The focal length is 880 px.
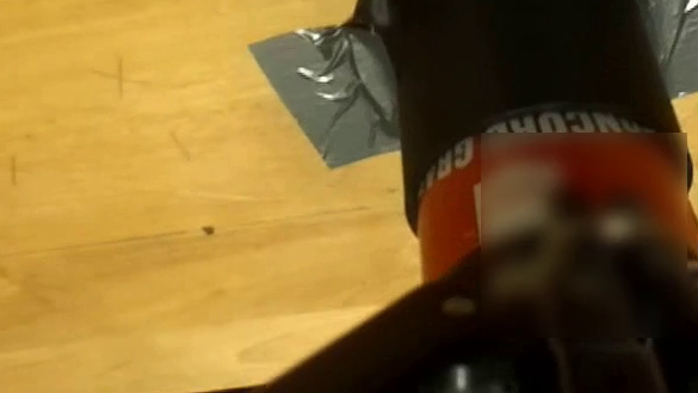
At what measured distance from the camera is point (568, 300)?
0.398 ft

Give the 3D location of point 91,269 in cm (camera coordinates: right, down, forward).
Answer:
(-11.3, 3.1, 40.4)

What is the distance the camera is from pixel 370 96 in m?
0.307

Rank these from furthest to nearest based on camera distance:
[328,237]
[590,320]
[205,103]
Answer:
1. [328,237]
2. [205,103]
3. [590,320]

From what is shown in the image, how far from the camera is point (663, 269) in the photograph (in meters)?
0.133

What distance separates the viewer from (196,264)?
403 mm

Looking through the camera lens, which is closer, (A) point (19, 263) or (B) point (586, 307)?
(B) point (586, 307)

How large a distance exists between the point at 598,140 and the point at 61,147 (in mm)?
208

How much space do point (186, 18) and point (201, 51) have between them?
0.050 feet

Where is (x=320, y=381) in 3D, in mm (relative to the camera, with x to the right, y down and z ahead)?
(-3, 22, 106)

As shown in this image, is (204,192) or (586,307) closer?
(586,307)

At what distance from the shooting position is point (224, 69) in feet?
0.982

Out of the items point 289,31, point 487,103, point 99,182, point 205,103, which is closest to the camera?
point 487,103

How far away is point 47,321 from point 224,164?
155mm

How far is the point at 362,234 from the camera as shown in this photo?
0.385m

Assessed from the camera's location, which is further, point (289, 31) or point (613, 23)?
point (289, 31)

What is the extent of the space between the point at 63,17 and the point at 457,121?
13.5cm

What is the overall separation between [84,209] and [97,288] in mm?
62

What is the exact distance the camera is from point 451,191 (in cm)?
21.1

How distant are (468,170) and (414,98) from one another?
1.47 inches

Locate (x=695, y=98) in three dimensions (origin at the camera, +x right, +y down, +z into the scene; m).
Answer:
(0.128, -0.036, 0.312)

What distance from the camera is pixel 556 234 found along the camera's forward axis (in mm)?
147

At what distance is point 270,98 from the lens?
1.020ft
